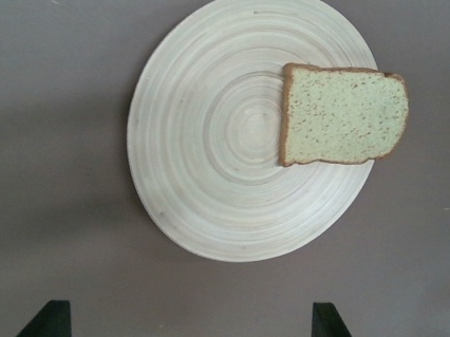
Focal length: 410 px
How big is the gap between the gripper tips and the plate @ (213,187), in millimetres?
Roughly 299 mm

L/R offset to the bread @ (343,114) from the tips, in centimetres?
Right: 14.9 cm

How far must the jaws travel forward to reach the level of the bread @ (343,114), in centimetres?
Roughly 30.1 cm

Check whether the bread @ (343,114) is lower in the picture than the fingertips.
No

